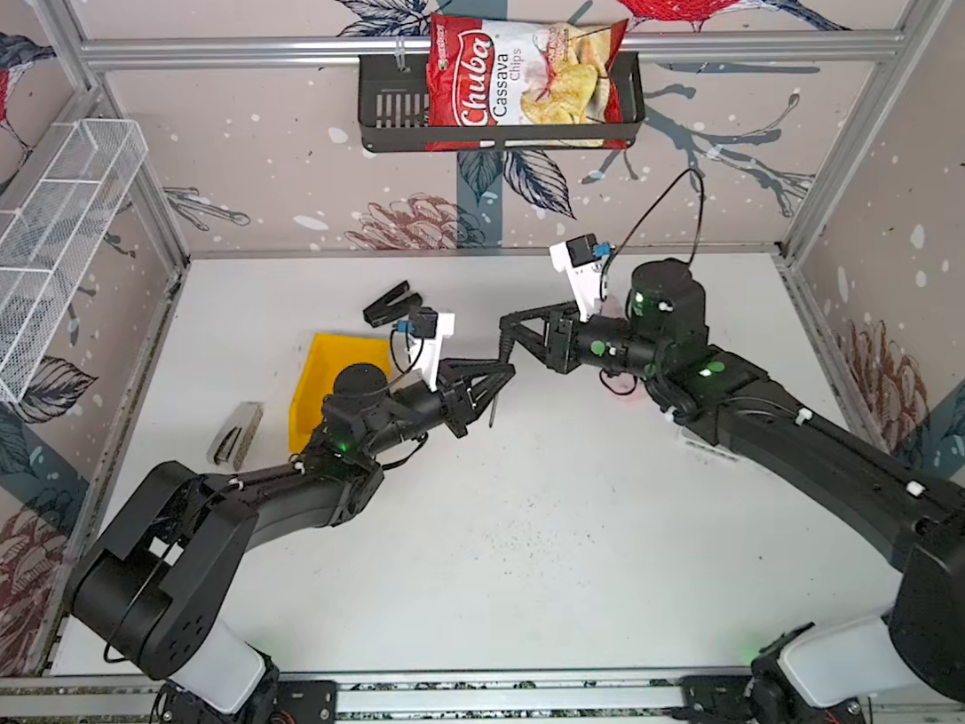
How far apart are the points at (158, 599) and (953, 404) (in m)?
0.986
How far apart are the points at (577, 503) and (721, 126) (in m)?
0.662
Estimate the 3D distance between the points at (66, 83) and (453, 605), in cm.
92.2
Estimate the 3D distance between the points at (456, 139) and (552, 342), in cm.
35.9
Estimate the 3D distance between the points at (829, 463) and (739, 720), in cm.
41.9
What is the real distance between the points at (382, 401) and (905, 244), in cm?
80.8
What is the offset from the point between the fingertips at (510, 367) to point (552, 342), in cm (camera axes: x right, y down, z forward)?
3.9, -3.4, -7.3
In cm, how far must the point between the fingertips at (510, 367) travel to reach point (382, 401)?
19.4
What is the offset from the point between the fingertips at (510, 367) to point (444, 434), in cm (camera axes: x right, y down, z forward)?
-8.4, 12.2, 20.2
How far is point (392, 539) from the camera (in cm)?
88.2
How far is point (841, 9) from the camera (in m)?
0.921
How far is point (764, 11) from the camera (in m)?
0.931
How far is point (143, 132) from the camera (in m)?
1.016
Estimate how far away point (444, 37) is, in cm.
87.9
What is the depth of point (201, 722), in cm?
73.9
